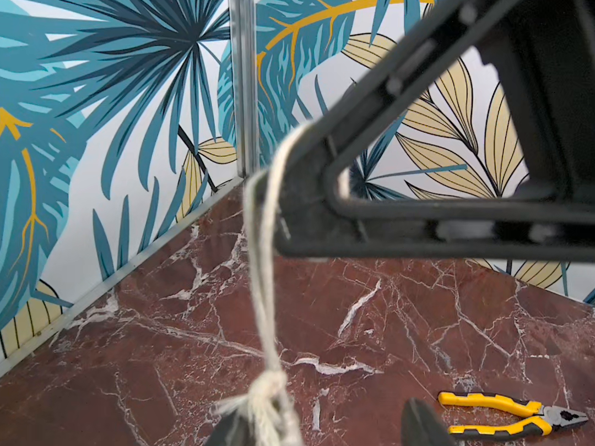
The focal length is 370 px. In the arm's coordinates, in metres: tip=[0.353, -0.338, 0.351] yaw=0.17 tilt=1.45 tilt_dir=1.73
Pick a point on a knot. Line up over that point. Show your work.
Knot: at (270, 390)
Going straight down, the gripper lands at: (326, 415)
Offset right in the image ≈ -0.015 m
Offset up in the image ≈ 0.005 m
Image right, in the arm's axes = (cos(yaw), sin(yaw)) = (cos(0.17), sin(0.17)) = (0.986, 0.169)
Image up, in the arm's axes = (-sin(yaw), cos(yaw)) = (-0.169, 0.986)
Move = offset right · image right + offset up · image up = -0.015 · (0.986, 0.169) + 0.005 · (-0.169, 0.986) = (-0.016, 0.002) m
Goal = tip + move = (0.353, -0.338) + (-0.016, 0.002) = (0.337, -0.336) m
Distance to move = √((-0.016)² + 0.002²) = 0.016 m
Lined up already (within 0.02 m)? 0.016 < 0.02, so yes
